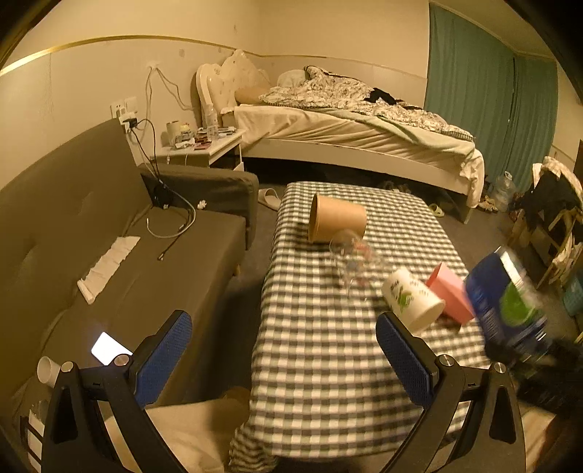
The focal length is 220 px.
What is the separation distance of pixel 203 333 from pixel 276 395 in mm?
421

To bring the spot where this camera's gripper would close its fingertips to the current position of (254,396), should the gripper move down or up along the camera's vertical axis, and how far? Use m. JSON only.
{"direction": "down", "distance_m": 0.131}

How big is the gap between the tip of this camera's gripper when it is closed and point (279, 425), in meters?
0.16

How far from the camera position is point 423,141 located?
3.617ft

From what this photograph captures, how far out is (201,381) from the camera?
644 millimetres

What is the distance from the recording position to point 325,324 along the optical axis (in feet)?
0.93

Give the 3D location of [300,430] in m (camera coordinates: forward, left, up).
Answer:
(0.181, -0.019, -0.193)

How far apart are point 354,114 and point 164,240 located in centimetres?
131.2

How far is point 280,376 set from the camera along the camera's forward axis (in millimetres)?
230

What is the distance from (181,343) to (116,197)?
880mm

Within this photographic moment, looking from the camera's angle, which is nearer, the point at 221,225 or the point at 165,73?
the point at 221,225

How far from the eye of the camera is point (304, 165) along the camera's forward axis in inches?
69.95

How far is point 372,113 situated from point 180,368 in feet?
5.36

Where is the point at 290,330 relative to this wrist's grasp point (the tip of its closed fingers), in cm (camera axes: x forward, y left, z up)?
(14.6, -1.0, -7.1)

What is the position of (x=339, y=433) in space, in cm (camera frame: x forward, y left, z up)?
(17.6, -6.1, -20.0)

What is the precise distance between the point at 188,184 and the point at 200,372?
0.72 metres

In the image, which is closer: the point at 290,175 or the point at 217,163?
the point at 217,163

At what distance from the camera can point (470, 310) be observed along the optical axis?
23.9cm

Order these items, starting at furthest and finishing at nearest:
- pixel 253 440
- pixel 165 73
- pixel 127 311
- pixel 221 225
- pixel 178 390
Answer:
pixel 165 73 → pixel 221 225 → pixel 127 311 → pixel 178 390 → pixel 253 440

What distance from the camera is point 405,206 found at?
1.703 feet

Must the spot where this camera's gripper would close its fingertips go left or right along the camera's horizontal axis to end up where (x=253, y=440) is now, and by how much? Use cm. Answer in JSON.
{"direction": "left", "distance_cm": 3.2}

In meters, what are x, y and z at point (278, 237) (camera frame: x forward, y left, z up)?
(0.413, 0.008, 0.021)

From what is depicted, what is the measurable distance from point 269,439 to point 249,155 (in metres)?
1.55

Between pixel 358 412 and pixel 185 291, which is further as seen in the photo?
pixel 185 291

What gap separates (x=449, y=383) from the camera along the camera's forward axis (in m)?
0.05

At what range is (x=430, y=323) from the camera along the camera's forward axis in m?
0.26

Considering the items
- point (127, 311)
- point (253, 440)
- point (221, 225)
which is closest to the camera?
point (253, 440)
